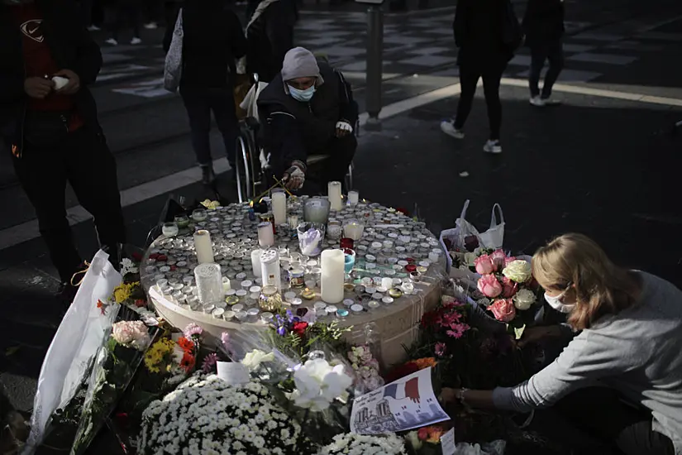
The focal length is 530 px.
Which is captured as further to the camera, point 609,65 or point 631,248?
point 609,65

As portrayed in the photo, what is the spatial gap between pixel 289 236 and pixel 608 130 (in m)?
5.65

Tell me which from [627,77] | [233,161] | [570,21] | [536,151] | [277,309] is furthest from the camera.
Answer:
[570,21]

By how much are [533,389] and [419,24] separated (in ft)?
56.7

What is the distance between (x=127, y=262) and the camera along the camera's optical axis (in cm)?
257

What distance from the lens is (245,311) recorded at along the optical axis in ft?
7.07

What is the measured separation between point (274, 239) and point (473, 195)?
2.83 m

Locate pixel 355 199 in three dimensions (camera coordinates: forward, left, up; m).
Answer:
(3.13, -0.09, 0.16)

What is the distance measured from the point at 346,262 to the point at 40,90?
1856 millimetres

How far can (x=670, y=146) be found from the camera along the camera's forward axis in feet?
20.2

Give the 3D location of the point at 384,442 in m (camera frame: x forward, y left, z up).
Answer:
(1.78, -0.15, -0.72)

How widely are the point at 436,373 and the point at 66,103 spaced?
247 cm

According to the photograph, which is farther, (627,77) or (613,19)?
(613,19)

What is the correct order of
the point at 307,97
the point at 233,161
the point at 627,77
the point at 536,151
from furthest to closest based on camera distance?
the point at 627,77 > the point at 536,151 > the point at 233,161 > the point at 307,97

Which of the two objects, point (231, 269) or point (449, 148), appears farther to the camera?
point (449, 148)

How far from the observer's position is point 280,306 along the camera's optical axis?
2.16 m

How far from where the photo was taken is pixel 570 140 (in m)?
6.50

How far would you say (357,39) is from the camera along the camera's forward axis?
1427 cm

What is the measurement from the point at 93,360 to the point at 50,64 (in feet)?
5.48

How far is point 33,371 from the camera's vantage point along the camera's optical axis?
2867mm

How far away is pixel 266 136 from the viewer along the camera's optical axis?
3572 mm

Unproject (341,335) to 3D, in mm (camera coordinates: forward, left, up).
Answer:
(2051, -3, -415)

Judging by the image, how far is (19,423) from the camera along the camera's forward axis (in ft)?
6.56
